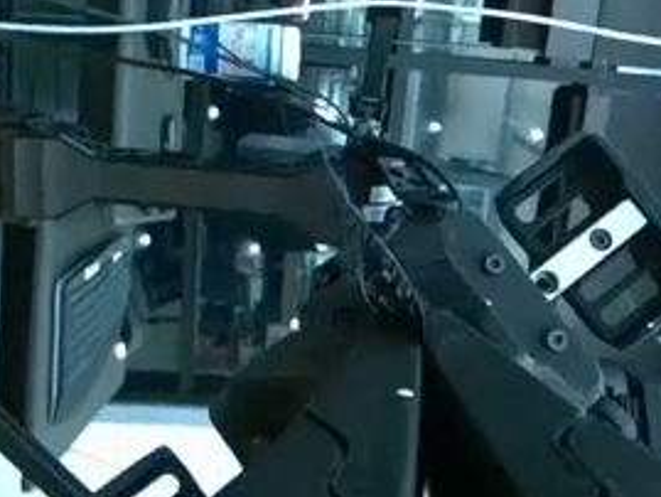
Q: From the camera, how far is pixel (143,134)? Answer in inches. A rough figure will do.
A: 42
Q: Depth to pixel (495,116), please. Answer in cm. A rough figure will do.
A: 405
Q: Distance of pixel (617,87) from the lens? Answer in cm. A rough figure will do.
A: 352
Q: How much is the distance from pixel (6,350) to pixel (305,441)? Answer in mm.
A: 963
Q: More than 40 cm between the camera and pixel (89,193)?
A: Yep
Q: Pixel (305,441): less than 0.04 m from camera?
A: Nope
